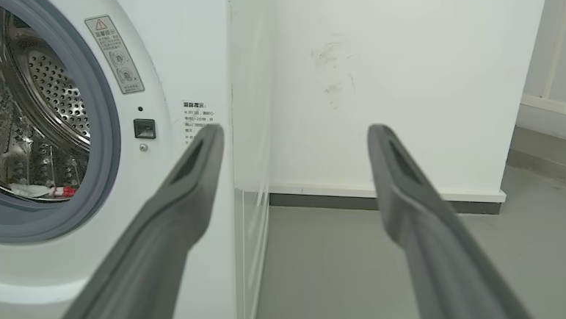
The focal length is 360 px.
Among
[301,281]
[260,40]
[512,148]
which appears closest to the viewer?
[260,40]

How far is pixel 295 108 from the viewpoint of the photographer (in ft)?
3.348

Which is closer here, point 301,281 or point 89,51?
point 89,51

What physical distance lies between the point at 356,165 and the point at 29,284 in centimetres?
81.4

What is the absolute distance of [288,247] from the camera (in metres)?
0.986

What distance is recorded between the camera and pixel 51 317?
1.662 ft

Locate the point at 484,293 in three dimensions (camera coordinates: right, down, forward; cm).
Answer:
(3.5, 2.4, 6.5)

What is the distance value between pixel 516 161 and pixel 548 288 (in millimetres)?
659

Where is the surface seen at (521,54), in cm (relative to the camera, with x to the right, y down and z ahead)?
(62.8, -27.5, 90.2)

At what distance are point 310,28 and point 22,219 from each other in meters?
0.737

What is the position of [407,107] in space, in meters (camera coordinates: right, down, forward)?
(0.345, -0.144, 0.990)

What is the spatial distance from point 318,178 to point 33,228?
2.522 feet

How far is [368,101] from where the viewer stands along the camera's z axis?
3.258 ft

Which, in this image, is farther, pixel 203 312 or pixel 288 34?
pixel 288 34

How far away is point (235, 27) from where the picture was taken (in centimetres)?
34.6

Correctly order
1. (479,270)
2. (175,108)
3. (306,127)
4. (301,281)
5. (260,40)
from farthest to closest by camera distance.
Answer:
1. (306,127)
2. (301,281)
3. (260,40)
4. (175,108)
5. (479,270)

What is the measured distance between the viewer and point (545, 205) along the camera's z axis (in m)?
1.147

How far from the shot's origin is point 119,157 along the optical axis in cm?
41.6

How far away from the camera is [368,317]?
2.580 feet

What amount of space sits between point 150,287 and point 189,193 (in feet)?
0.074

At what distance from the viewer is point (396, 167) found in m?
0.094

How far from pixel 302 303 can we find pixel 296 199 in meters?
0.378

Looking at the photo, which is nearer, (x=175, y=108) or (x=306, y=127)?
(x=175, y=108)
